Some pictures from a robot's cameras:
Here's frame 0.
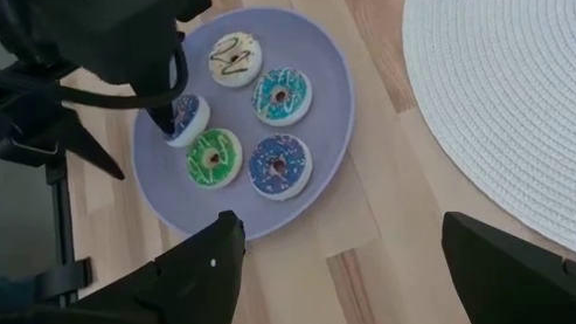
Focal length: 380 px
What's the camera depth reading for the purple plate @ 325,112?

around 29.2 cm

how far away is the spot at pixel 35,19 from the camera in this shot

around 19.0 cm

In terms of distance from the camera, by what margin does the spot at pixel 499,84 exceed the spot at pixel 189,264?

around 17.9 cm

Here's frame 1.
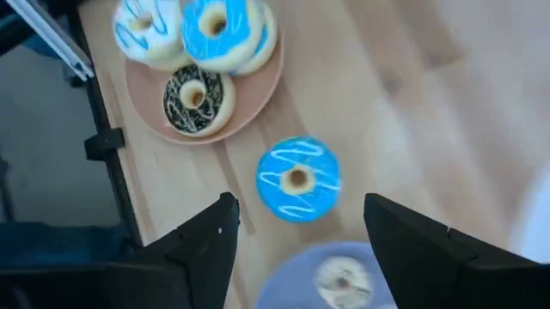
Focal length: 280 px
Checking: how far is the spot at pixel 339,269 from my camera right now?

around 25.5 cm

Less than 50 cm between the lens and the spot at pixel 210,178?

yes

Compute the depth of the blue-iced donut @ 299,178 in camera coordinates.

around 26.7 cm

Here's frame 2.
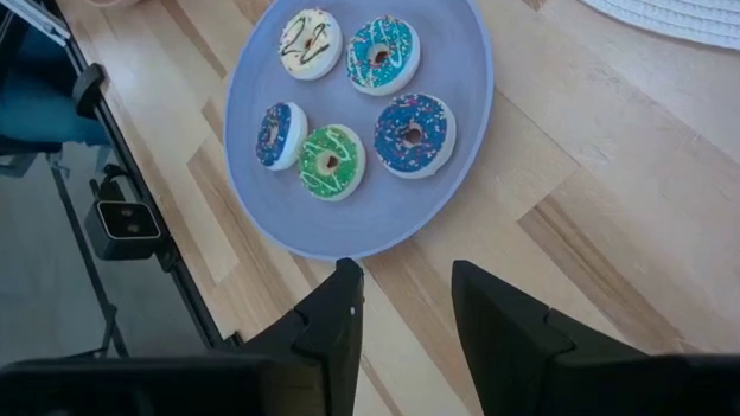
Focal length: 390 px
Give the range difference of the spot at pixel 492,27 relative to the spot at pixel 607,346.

around 16.1 cm

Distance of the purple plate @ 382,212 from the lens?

around 23.3 cm

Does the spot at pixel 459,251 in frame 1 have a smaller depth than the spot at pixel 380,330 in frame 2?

yes

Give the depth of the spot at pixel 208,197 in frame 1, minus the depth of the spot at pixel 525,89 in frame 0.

6.9 cm

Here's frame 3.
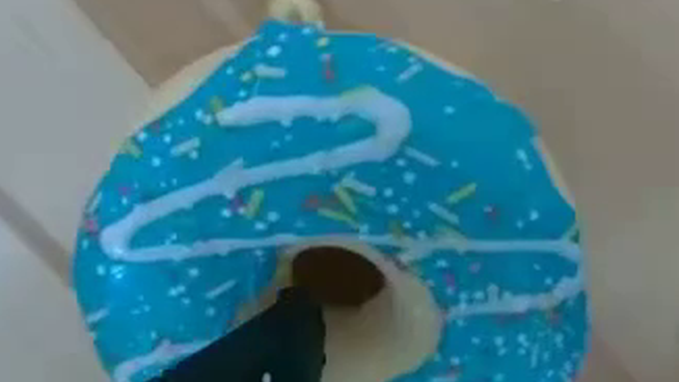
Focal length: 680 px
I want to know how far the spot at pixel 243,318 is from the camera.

around 10.0 cm

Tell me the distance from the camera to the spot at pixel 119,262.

around 10.0 cm

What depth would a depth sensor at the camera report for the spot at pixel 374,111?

around 8.6 cm

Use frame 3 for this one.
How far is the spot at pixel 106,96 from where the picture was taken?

around 12.7 cm

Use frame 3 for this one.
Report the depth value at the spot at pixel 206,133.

around 9.1 cm

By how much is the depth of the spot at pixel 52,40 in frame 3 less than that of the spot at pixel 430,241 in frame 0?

12.1 cm

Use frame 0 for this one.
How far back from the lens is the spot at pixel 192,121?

around 30.9 cm

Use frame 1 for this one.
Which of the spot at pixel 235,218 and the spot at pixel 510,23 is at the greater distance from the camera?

the spot at pixel 510,23

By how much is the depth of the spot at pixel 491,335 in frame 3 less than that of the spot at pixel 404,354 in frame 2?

13.8 cm

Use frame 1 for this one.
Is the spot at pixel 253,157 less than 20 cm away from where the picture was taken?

no

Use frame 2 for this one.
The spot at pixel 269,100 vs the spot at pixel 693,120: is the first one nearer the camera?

no

